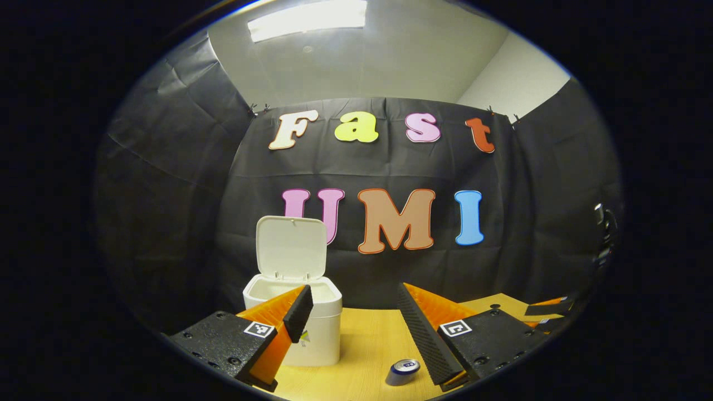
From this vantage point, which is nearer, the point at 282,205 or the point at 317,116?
the point at 282,205

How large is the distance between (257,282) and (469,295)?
0.865 metres

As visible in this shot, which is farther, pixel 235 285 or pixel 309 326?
pixel 235 285

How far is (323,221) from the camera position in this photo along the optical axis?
75.3 centimetres

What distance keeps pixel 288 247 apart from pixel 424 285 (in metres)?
0.603

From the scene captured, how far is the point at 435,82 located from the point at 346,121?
1641 mm

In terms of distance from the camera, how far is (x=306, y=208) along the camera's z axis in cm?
78.0

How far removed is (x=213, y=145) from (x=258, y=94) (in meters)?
1.971

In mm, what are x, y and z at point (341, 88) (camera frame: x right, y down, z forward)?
(-196, -1691, 1859)

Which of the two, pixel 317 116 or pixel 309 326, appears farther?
pixel 317 116

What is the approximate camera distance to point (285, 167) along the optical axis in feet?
2.751

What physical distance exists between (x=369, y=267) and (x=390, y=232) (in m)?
0.194

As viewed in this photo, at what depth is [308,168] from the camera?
0.814m

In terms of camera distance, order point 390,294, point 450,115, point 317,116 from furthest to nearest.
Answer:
1. point 317,116
2. point 450,115
3. point 390,294

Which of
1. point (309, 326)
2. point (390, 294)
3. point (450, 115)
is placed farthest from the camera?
point (450, 115)

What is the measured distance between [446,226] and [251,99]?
3.025 m

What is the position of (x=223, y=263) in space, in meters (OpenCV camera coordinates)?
(-0.750, 0.388, 0.723)

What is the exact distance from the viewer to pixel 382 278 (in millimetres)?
686

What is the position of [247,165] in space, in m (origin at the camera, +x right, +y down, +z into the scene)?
(-0.640, -0.248, 0.872)

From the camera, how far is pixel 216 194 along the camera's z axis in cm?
76.6

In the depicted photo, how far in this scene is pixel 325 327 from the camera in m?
0.262

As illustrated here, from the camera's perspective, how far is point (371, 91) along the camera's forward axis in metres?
1.868

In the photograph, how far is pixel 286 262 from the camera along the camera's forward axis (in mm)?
411
